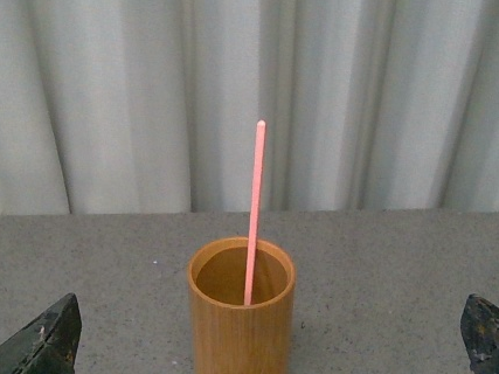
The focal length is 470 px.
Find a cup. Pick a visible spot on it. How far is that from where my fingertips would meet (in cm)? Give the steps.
Where the fingertips would meet: at (260, 306), depth: about 10.0 cm
Cup: at (240, 341), depth: about 32.6 cm
Ahead = object depth - fingertip depth = 32.6 - 10.0 = 22.6 cm
Right of the fingertips: about 0.4 cm
Down from the fingertips: about 7.6 cm
Total distance = sqrt(ahead^2 + right^2 + down^2) = sqrt(22.6^2 + 0.4^2 + 7.6^2) = 23.8 cm
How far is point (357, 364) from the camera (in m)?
0.425
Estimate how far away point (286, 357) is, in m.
0.370
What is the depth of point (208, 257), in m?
0.361
